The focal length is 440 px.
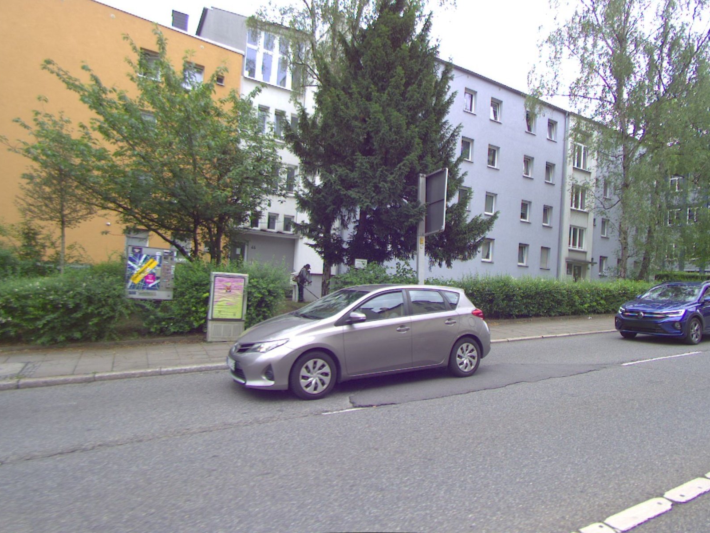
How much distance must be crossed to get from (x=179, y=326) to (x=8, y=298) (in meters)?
2.87

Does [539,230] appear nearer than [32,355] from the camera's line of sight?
No

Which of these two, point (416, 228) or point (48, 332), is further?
point (416, 228)

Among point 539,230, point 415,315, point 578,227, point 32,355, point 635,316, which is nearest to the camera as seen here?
point 415,315

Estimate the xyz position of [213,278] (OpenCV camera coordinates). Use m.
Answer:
(-2.97, 0.24, 9.37)

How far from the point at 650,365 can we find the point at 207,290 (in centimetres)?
859

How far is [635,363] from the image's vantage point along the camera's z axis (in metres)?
7.48

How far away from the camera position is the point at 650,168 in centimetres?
1800

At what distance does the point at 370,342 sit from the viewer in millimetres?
6168

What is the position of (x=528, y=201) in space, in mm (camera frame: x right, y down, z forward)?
(11291, -4031, 27895)

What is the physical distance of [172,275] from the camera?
9598 mm

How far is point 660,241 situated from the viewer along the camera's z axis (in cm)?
1952

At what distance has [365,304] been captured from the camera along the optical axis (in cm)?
779

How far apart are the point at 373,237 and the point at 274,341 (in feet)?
31.0

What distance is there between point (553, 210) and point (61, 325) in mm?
28295

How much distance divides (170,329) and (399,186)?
6630mm

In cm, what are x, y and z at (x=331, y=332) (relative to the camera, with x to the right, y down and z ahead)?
(-31, 85, 589)

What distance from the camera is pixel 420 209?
38.2 ft

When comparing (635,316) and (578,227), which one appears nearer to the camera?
(635,316)

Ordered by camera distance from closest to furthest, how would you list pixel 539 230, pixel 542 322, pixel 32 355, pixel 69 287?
1. pixel 32 355
2. pixel 69 287
3. pixel 542 322
4. pixel 539 230

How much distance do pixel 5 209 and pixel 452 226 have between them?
18317 millimetres

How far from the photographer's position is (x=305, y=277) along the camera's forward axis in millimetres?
18817

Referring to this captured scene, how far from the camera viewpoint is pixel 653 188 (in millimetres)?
21950
